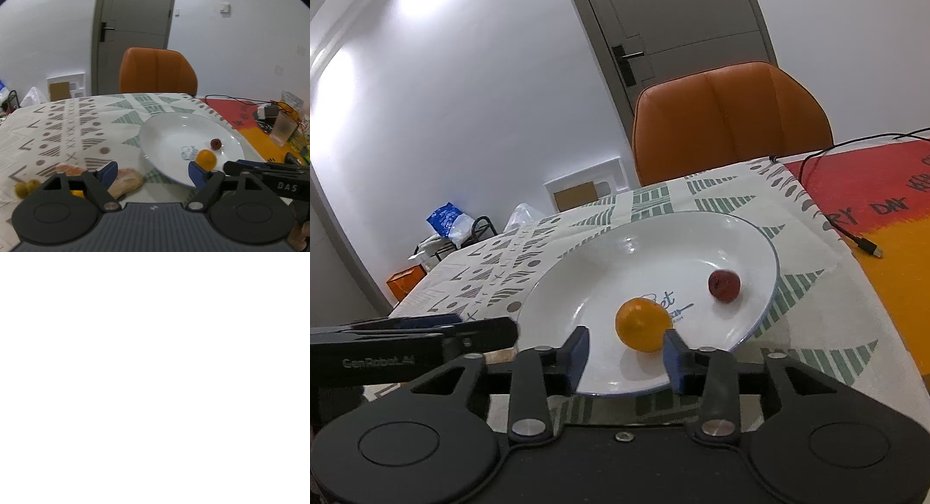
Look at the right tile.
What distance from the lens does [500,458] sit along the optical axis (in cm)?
4.6

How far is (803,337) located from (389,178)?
256.7cm

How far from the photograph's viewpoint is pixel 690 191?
44.6 cm

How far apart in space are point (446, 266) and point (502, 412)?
1.523 feet

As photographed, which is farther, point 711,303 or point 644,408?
point 711,303

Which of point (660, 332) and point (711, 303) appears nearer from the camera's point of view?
point (660, 332)

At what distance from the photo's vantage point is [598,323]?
26.8 cm

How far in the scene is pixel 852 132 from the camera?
103.1cm

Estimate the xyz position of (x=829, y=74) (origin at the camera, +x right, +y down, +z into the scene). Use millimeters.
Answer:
(836, -718, 947)

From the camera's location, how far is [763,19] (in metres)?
1.197

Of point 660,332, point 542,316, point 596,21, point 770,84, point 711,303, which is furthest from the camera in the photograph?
point 596,21

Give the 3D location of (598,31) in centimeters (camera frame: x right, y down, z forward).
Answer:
(-11.3, -112.1, 136.5)

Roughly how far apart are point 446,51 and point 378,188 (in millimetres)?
1195

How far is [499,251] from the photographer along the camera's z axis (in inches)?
20.82

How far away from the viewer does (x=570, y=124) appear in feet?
5.388

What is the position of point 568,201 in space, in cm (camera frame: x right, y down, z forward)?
(-29.3, -28.8, 180.7)

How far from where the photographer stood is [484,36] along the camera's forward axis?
1400 mm

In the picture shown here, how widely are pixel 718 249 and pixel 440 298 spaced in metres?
0.417

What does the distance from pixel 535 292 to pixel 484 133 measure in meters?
1.760

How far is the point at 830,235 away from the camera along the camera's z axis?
22.6 centimetres

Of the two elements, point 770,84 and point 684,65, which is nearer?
point 770,84

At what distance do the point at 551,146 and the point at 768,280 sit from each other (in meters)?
1.707

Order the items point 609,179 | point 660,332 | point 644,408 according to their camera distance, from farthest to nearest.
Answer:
1. point 609,179
2. point 660,332
3. point 644,408
